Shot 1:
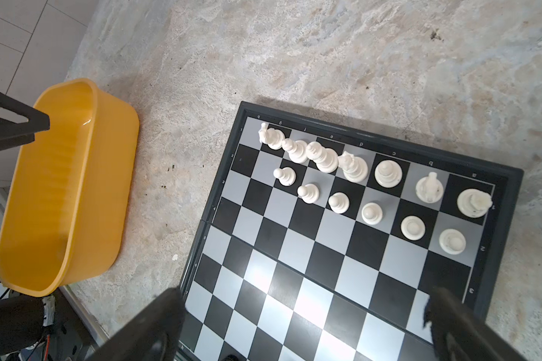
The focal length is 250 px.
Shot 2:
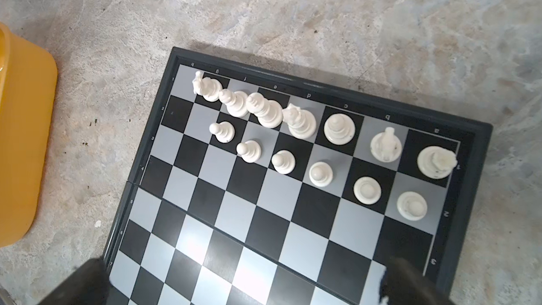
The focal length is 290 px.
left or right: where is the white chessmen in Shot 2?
right

